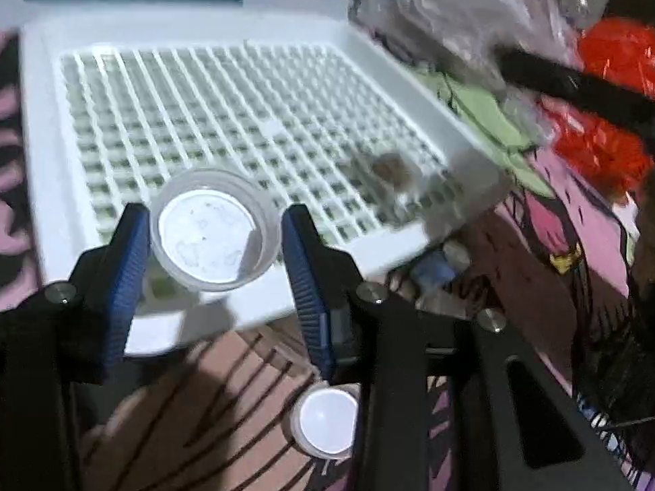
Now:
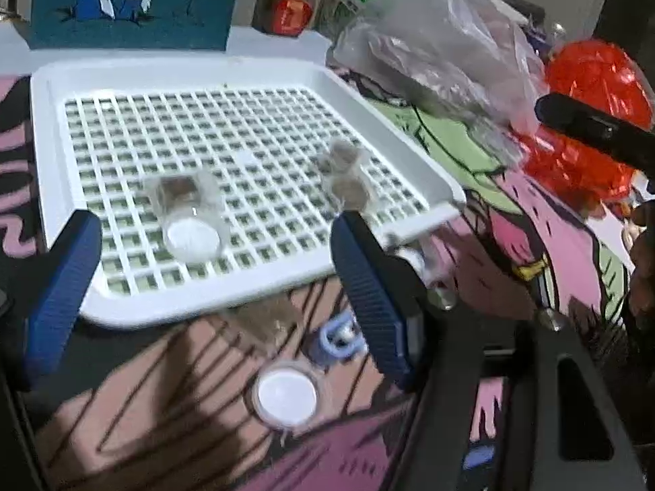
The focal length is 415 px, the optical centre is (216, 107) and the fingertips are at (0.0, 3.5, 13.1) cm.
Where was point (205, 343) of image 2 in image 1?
[236, 358]
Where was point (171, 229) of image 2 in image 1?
[192, 215]
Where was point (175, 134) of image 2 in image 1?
[191, 99]
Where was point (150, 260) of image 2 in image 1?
[167, 256]
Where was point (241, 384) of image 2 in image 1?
[278, 408]
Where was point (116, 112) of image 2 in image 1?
[121, 72]
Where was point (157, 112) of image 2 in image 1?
[169, 73]
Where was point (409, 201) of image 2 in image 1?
[449, 182]
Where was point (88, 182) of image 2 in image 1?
[90, 158]
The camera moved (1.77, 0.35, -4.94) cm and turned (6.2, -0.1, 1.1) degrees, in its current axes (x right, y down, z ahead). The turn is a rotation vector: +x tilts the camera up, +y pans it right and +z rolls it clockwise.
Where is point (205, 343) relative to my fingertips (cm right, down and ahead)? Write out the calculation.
Same point in image 1: (236, 358)
Lens distortion: large, but it mostly cancels out here
Corrected for the turn = (236, 358) rotated by (-6.2, 0.1, -1.1) degrees = (244, 423)
Parallax in y = 423 - 343 = 80 px
Pixels from centre = 423 - 107 = 316 px
Depth = (focal length · move down - pixels from centre · move ahead) / parallax = (415 · 0.35 - 316 · (-4.94)) / 80 = (145.25 - (-1561.04)) / 80 = 1706.29 / 80 = 21.3 cm
Right of the camera ≈ -0.6 cm
Down from the camera ≈ 13.8 cm
From the fingertips = (right, down, depth) - fingertips = (-0.6, 13.8, 21.3) - (0.0, 3.5, 13.1) = (-0.6, 10.3, 8.2) cm
Is that point where the fingertips would close? no
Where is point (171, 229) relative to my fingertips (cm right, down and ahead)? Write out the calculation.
Same point in image 1: (192, 215)
Lens distortion: small
Corrected for the turn = (192, 215) rotated by (-6.2, 0.1, -1.1) degrees = (194, 265)
Parallax in y = 265 - 229 = 36 px
Pixels from centre = 265 - 107 = 158 px
Depth = (focal length · move down - pixels from centre · move ahead) / parallax = (415 · 0.35 - 158 · (-4.94)) / 36 = (145.25 - (-780.52)) / 36 = 925.77 / 36 = 25.7 cm
Right of the camera ≈ -2.9 cm
Down from the camera ≈ 7.8 cm
From the fingertips = (right, down, depth) - fingertips = (-2.9, 7.8, 25.7) - (0.0, 3.5, 13.1) = (-2.9, 4.3, 12.6) cm
Is that point where the fingertips would close? no
